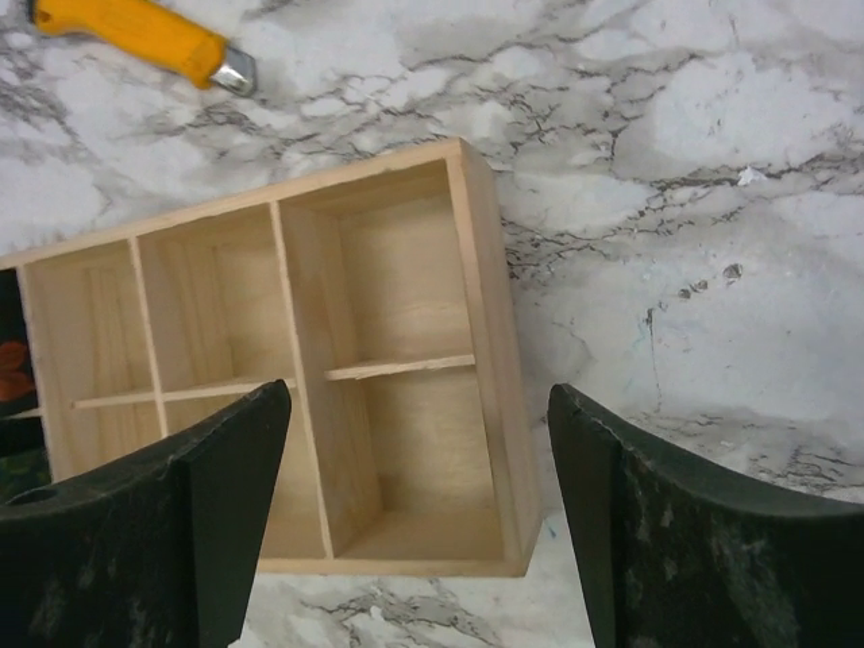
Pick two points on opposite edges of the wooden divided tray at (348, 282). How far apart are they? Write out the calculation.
Actual size ≈ 15.8 cm
Edges: (239, 195), (336, 573)
Apparent size = sqrt((336 - 239)^2 + (573 - 195)^2) = 390 px
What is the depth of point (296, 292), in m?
0.21
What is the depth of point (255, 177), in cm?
27.4
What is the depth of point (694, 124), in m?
0.21
